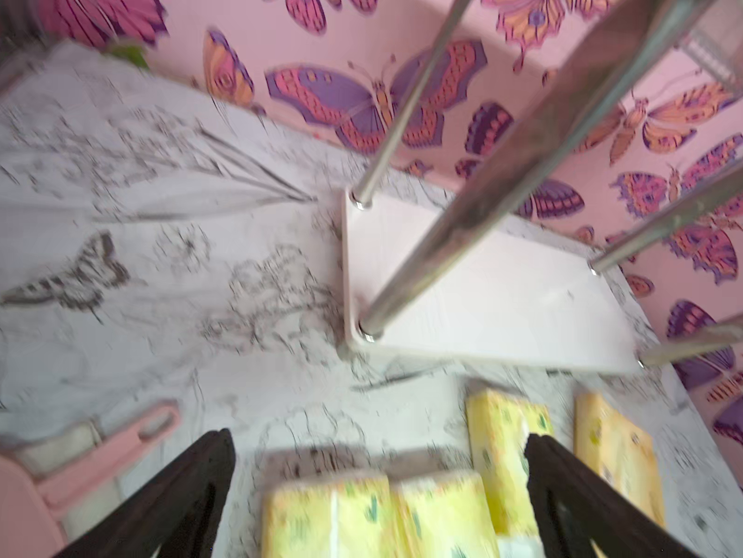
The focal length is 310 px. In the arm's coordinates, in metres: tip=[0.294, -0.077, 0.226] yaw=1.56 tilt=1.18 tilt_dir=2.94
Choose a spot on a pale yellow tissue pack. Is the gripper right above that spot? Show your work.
Pale yellow tissue pack: pixel (439, 502)
Spot straight below the gripper: (272, 499)
Gap right in the picture ≈ 0.146 m
Gap up in the picture ≈ 0.003 m
Picture right, in the arm's axes = (cos(yaw), sin(yaw)) = (cos(1.56), sin(1.56)) = (0.011, 1.000)
Picture up, in the arm's axes = (-sin(yaw), cos(yaw)) = (-1.000, 0.011)
Move = gap right · picture right + gap up · picture up = 0.146 · (0.011, 1.000) + 0.003 · (-1.000, 0.011) = (-0.001, 0.146) m
Target = tip + move = (0.294, -0.077) + (-0.001, 0.146) = (0.293, 0.069) m
Length of the move = √((-0.001)² + 0.146²) = 0.146 m
Lined up (within 0.02 m)? 0.146 ≥ 0.02, so no
